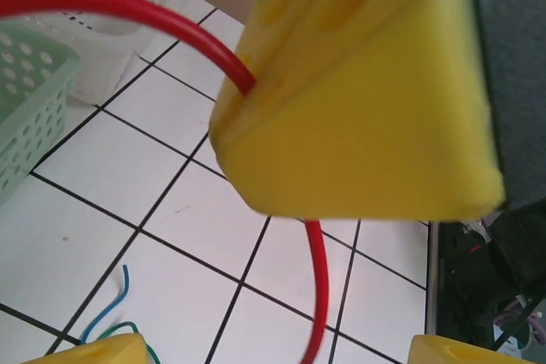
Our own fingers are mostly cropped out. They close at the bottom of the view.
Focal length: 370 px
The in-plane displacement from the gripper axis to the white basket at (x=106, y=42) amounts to 0.124 m left and 0.069 m up.
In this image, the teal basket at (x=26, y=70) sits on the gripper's left.
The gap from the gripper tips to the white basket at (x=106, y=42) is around 0.267 m.
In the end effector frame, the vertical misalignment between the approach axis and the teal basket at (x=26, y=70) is 0.049 m up.
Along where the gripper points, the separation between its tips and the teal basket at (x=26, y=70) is 0.242 m.
